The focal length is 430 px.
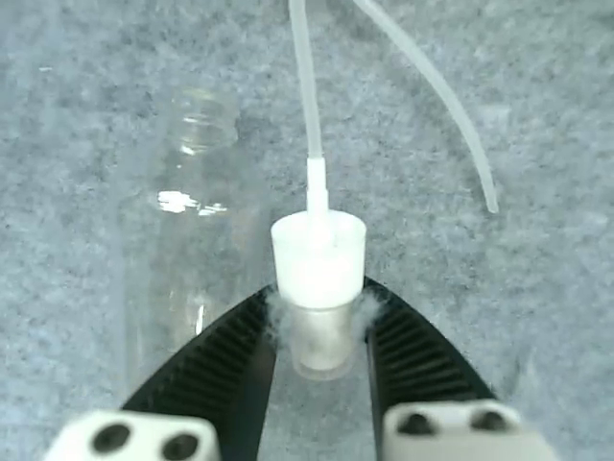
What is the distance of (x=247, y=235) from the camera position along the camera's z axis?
0.473 feet

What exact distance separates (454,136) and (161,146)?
87 mm

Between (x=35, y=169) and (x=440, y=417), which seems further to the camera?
(x=35, y=169)

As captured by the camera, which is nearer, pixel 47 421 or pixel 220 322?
pixel 220 322

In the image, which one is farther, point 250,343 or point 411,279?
point 411,279

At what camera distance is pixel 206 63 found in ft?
0.391

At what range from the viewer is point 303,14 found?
0.113m

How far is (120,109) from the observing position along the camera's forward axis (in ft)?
0.413

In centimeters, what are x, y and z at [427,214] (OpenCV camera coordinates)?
(3.8, -0.4, 13.8)

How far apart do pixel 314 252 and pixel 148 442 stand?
56mm

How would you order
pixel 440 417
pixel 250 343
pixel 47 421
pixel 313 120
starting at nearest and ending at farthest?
pixel 440 417
pixel 250 343
pixel 313 120
pixel 47 421

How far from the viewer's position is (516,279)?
148 mm

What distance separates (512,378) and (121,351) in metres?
0.154

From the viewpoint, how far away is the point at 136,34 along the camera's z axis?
0.116m

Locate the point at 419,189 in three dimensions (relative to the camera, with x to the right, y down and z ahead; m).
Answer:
(0.035, -0.012, 0.134)

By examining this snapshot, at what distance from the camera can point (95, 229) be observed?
0.477 feet

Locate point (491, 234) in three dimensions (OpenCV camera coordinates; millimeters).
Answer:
(60, 2, 141)

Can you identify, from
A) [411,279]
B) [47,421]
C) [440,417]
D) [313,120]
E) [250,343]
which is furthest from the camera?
[47,421]

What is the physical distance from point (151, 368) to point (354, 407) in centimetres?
8.5

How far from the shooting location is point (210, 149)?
0.429 feet

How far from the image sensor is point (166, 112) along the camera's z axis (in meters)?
0.126

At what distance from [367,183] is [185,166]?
0.056 m

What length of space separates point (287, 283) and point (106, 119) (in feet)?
0.236
